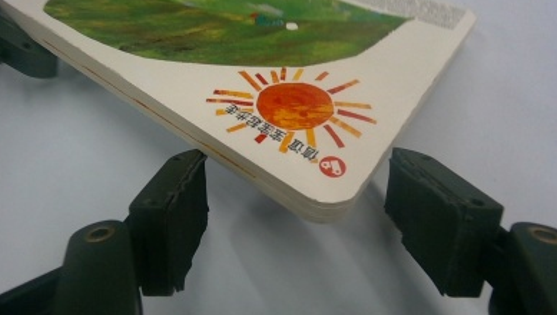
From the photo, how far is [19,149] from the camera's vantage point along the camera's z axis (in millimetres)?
149

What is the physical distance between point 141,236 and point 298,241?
0.059m

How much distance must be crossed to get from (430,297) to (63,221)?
14.1 centimetres

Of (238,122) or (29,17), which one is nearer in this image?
(238,122)

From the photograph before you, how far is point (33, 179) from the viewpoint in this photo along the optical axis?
0.456 ft

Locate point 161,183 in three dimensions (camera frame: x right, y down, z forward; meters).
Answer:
(-0.029, 0.007, 0.076)

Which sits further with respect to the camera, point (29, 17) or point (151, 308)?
point (29, 17)

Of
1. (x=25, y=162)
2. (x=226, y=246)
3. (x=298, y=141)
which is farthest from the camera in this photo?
(x=25, y=162)

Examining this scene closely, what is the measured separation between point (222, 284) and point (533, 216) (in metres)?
0.107

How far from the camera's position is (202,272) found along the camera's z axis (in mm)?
110

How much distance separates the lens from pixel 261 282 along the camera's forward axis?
0.106 meters

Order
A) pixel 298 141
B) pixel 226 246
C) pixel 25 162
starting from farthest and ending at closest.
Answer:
1. pixel 25 162
2. pixel 226 246
3. pixel 298 141

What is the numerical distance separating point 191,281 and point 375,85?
0.092m

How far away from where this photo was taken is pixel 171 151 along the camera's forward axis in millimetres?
137

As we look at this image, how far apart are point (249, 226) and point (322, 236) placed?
1.06 inches

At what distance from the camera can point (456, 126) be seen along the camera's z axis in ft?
0.412

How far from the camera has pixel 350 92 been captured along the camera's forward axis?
0.101 m

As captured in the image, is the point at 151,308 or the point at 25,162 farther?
the point at 25,162

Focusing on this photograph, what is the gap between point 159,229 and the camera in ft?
0.217

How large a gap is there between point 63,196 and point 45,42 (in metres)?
0.079

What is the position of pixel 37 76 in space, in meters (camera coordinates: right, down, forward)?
(-0.124, -0.042, 0.155)

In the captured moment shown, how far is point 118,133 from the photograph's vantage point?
5.76 inches

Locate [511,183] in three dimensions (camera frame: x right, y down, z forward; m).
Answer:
(0.083, 0.009, 0.112)
